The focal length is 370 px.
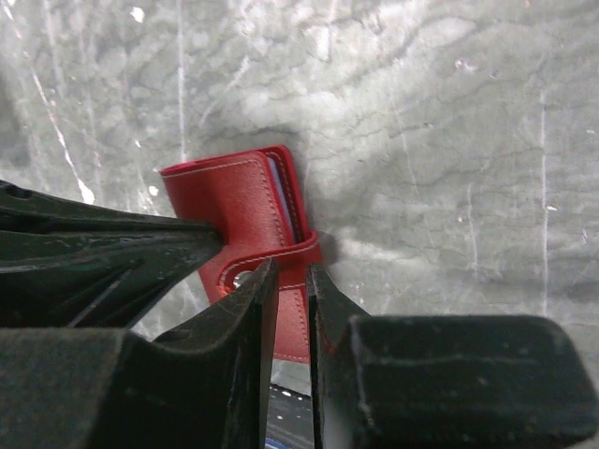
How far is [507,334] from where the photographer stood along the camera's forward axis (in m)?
0.033

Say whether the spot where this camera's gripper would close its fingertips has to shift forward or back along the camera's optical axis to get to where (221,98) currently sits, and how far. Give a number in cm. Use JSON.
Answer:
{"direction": "forward", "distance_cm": 1.9}

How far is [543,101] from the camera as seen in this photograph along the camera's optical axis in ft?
0.354

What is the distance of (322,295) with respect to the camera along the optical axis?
3.98 inches

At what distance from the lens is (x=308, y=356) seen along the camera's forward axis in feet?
0.589

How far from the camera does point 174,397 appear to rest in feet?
0.144

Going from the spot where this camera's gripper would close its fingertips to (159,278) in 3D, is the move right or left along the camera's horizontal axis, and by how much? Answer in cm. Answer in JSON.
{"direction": "left", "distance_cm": 6.5}

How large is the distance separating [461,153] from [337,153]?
0.048 m

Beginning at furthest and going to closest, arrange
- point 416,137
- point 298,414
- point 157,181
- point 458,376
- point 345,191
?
1. point 298,414
2. point 157,181
3. point 345,191
4. point 416,137
5. point 458,376

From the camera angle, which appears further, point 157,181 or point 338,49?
point 157,181

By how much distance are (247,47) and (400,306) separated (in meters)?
0.129

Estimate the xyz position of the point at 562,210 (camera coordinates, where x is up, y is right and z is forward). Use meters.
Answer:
(0.004, 0.082, 0.117)

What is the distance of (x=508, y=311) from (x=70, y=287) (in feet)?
0.569

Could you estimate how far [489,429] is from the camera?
28mm

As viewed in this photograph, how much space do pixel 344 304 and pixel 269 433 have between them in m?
0.225

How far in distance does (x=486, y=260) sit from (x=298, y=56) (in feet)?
0.345

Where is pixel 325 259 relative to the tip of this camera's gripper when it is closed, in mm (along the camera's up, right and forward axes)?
(-1, 12, 25)

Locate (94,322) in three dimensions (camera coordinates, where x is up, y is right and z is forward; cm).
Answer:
(-4.4, -9.2, 15.9)

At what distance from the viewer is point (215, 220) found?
17.8 centimetres

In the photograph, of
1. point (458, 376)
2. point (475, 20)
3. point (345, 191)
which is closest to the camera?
point (458, 376)

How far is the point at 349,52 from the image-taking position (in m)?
0.131

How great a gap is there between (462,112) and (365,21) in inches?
1.78

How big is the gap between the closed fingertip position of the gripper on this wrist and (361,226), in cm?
3.2

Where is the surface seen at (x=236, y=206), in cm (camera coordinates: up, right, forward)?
(0.7, -3.2, 16.7)

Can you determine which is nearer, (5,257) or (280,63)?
(5,257)

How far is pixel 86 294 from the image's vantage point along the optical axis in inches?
5.99

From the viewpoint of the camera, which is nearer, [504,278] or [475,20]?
[475,20]
